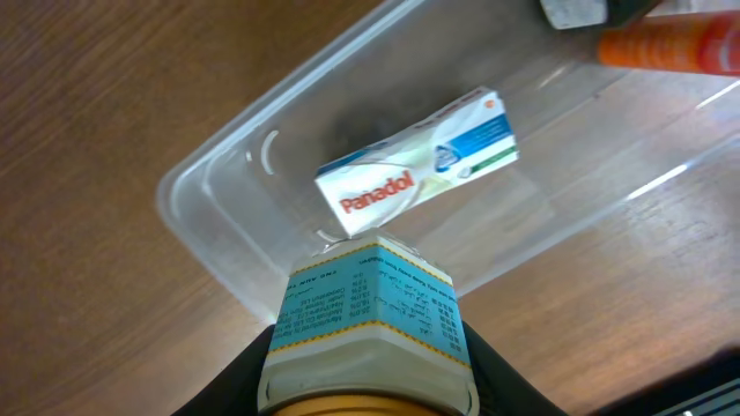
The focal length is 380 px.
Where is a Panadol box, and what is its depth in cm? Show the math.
Location: (416, 171)
Edges: (330, 207), (507, 119)
Span in pixels = sqrt((507 - 330)^2 + (207 - 119)^2) = 198 px
Physical span ≈ 12.1 cm
Distance from the camera = focal length * physical span / span in pixels = 380 * 12.1 / 198 = 23.2 cm
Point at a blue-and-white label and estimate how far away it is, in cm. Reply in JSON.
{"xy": [368, 314], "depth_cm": 7.1}
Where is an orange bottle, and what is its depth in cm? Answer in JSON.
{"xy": [671, 46], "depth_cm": 18.5}
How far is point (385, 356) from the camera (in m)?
0.07
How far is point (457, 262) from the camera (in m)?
0.30
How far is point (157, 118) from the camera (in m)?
0.26
